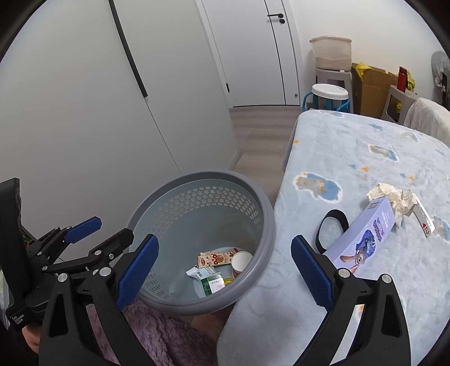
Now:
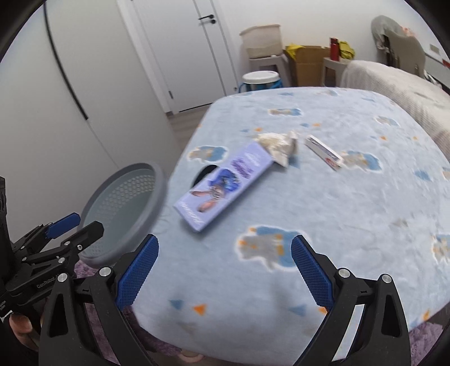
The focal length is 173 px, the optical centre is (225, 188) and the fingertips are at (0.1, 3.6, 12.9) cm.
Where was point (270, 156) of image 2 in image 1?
[394, 217]
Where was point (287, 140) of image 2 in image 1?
[406, 201]
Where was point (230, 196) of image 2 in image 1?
[366, 262]
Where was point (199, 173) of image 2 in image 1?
[323, 217]
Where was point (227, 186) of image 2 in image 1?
[367, 250]
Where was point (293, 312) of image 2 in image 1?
out of view
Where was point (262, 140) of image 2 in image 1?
[388, 196]
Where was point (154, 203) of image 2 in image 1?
[267, 247]
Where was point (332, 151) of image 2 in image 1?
[428, 217]
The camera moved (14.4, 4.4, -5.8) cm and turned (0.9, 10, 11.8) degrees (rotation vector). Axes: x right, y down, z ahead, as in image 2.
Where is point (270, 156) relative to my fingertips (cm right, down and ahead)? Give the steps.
Same point in image 1: (394, 217)
Lens distortion: too large to triangulate
Depth by eye ≈ 24.7 cm
Right of the camera ≈ 6.7 cm
Down from the camera ≈ -4.8 cm
From the fingertips = (right, down, depth) − fingertips = (6.7, -4.8, 24.7) − (0.1, 3.6, 12.9) = (6.6, -8.4, 11.8) cm
Between the fingers? no
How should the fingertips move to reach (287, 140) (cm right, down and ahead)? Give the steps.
Same point in image 1: (406, 201)
Lens distortion: too large to triangulate
Depth by eye ≈ 24.5 cm
Right of the camera ≈ 9.6 cm
Down from the camera ≈ -7.4 cm
From the fingertips = (right, down, depth) − fingertips = (9.6, -7.4, 24.5) − (0.1, 3.6, 12.9) = (9.5, -11.0, 11.6) cm
Between the fingers? no
